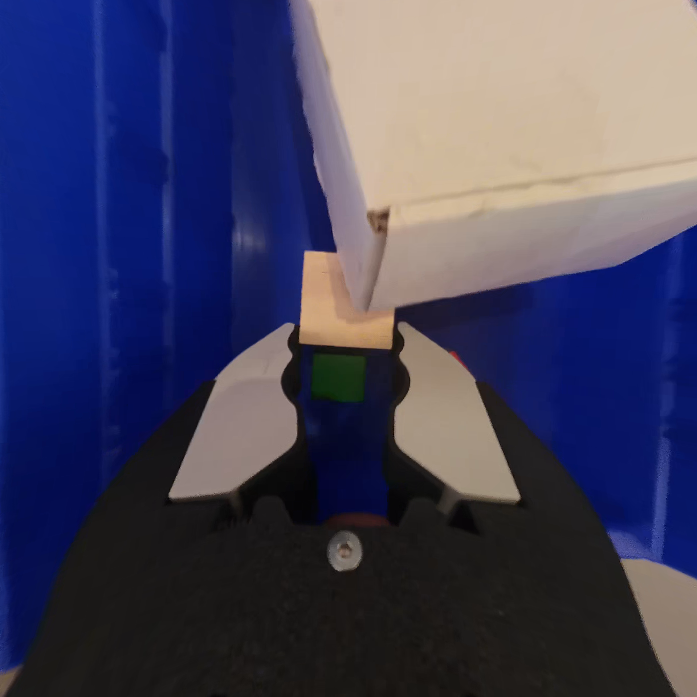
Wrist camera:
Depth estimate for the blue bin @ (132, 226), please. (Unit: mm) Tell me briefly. Depth: 93mm.
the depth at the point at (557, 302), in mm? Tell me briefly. Around 161mm.
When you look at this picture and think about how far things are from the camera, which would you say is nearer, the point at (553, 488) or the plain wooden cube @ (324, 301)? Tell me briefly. Looks like the point at (553, 488).
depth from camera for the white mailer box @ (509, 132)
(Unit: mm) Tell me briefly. Depth: 65mm.
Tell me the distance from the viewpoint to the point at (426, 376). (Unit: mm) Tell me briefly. Approximately 94mm.
